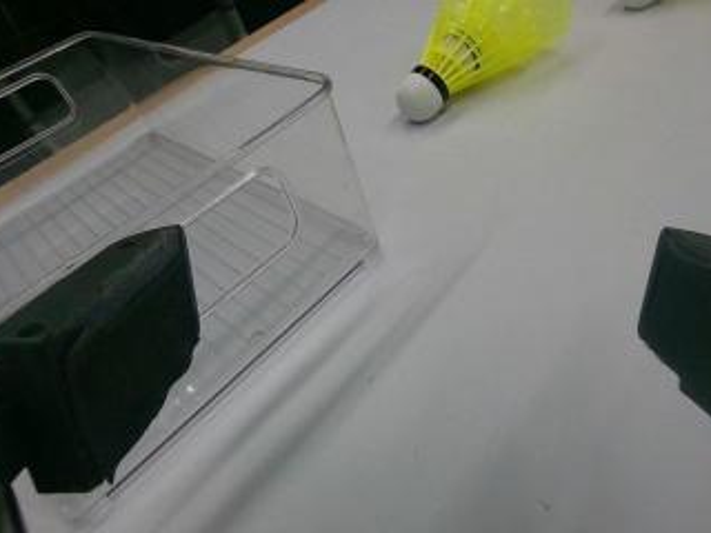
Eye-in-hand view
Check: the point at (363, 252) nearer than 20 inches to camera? Yes
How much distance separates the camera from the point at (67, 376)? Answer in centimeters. Roughly 6.3 centimeters from the viewpoint.
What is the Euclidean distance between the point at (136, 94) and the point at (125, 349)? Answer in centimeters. About 30.9 centimeters.
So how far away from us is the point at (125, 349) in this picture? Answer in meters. Estimated at 0.073 meters.
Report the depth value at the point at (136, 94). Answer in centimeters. The point at (136, 94) sits about 33.1 centimeters away.
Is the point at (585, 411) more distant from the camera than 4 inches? Yes
